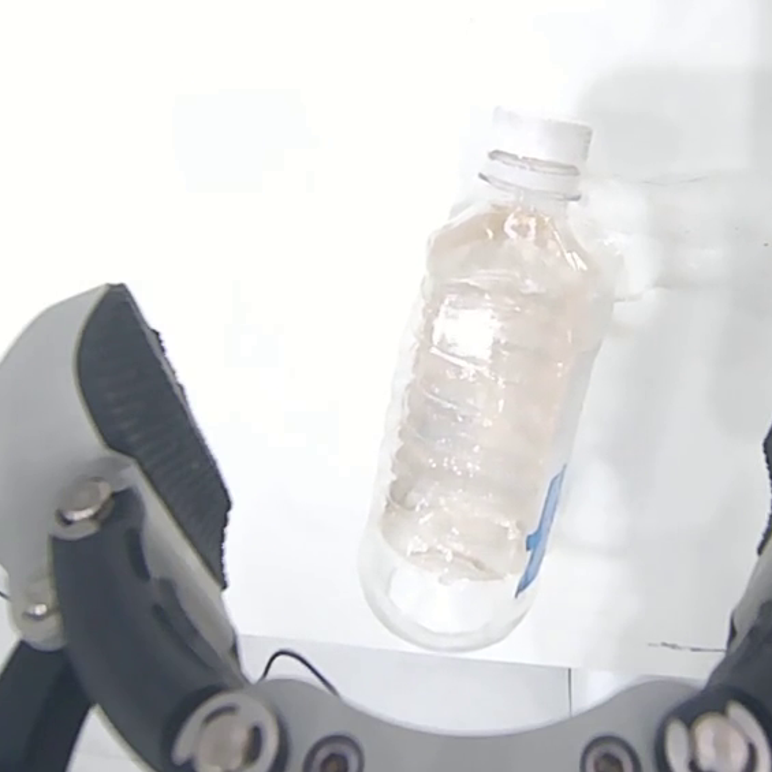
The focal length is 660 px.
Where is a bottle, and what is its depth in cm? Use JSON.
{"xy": [518, 299], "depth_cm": 19.5}
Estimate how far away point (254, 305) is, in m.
0.26
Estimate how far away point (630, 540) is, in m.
0.27
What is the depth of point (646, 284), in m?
0.24
